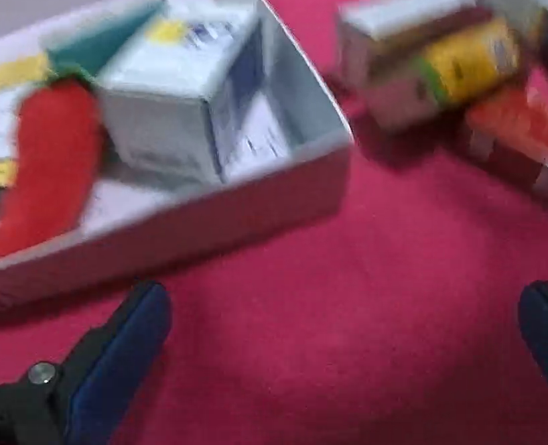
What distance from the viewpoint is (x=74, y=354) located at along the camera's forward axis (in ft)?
0.272

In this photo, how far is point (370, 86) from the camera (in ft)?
0.633

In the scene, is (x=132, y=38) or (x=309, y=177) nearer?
(x=309, y=177)

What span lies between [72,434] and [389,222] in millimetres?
145

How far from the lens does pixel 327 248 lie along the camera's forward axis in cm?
16.7

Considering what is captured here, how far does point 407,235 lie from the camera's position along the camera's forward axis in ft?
0.548

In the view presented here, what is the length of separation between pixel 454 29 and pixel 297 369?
0.215 m

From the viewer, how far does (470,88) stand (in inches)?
6.42

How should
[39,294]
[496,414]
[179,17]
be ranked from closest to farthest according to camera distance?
[496,414] < [39,294] < [179,17]

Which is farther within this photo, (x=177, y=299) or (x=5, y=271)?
(x=177, y=299)

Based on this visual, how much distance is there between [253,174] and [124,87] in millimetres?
67

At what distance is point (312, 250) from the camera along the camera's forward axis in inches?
6.57

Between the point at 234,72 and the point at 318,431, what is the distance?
145mm

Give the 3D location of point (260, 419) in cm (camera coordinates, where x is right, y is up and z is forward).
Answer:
(-0.7, -6.7, 13.0)

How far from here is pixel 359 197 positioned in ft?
0.593

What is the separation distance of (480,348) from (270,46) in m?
0.187

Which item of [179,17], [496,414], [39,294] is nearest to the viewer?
[496,414]

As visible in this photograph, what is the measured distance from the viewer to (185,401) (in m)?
0.135

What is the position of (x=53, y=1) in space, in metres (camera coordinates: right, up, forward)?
(-0.219, 0.193, 0.308)

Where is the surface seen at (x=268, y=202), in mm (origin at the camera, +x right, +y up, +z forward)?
(-2, 8, 154)

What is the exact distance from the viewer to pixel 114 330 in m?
0.093

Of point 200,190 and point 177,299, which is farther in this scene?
point 177,299

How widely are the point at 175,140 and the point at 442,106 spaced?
0.115m
